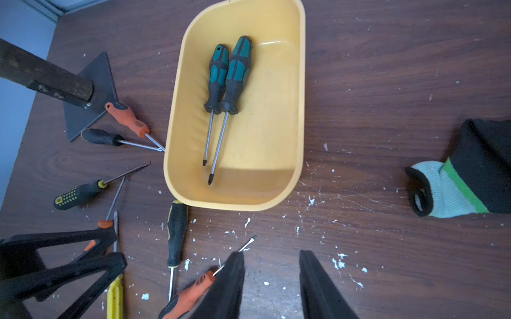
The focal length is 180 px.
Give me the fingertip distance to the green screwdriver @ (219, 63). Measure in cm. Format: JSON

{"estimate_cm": 26.0}

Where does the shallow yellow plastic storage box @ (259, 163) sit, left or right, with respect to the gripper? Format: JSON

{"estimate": "left"}

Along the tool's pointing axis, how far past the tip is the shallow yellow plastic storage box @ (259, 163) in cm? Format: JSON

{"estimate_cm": 16.3}

